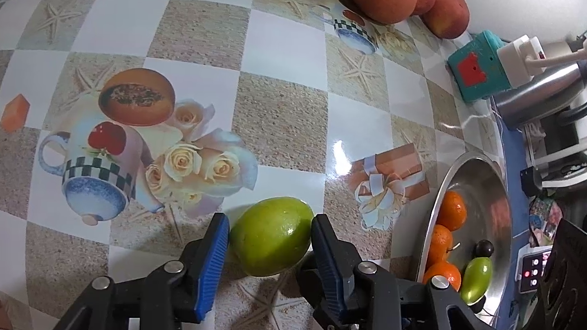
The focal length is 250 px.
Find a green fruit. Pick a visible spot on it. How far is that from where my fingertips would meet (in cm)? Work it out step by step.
Where the fingertips would meet: pixel (266, 218), depth: about 13.1 cm
Green fruit: pixel (270, 237), depth: about 11.6 cm
Forward = object depth - fingertip depth = 11.6 - 13.1 = -1.5 cm
Right of the fingertips: about 0.2 cm
Down from the fingertips: about 0.5 cm
Straight-line distance = sqrt(forward^2 + right^2 + down^2) = sqrt((-1.5)^2 + 0.2^2 + 0.5^2) = 1.6 cm
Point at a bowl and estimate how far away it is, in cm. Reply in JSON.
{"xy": [472, 174], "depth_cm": 20.9}
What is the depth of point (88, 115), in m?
0.131
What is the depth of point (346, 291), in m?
0.071
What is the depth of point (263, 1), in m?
0.187
